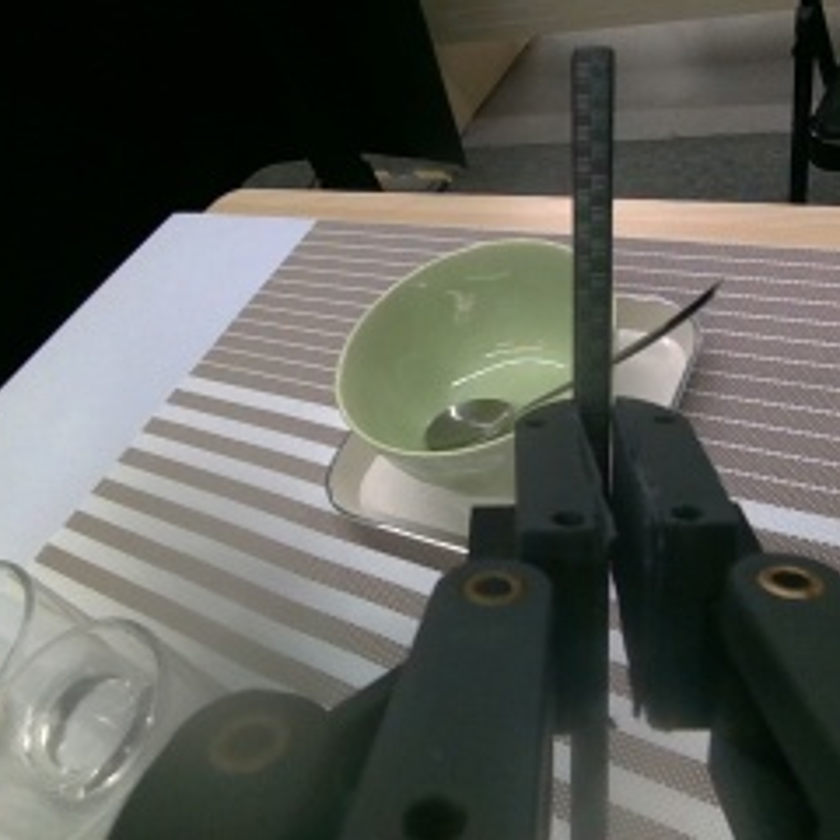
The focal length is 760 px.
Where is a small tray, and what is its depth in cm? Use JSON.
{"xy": [383, 498], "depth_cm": 36.0}
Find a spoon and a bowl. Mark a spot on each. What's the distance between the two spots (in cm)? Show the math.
Spoon: pixel (481, 418), depth ~ 33.7 cm
Bowl: pixel (463, 337), depth ~ 36.6 cm
Difference in the image plane ~ 4.0 cm
Depth difference = 36.6 - 33.7 = 2.9 cm
Distance = sqrt(difference in the image plane**2 + depth difference**2) = sqrt(4.0**2 + 2.9**2) = 4.9 cm
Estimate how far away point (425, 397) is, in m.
0.362
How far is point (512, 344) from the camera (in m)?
0.368
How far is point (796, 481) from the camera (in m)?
0.305
